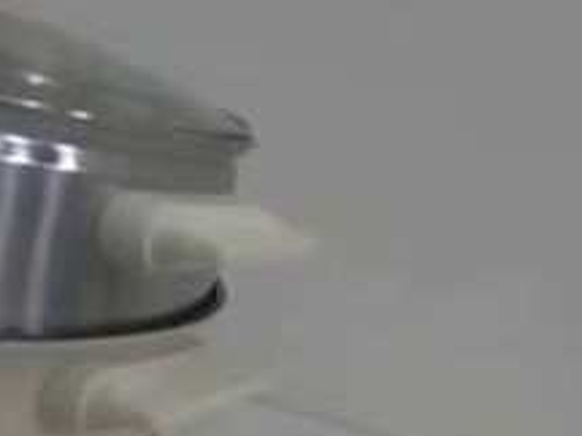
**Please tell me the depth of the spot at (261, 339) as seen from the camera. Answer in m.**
0.727 metres.

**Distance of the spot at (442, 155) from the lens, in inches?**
26.8 inches.

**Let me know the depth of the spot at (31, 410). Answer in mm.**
311 millimetres.

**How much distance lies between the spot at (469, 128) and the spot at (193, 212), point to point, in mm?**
392 millimetres.

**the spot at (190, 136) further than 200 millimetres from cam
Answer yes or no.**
Yes.

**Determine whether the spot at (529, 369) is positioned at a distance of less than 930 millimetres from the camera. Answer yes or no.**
Yes.

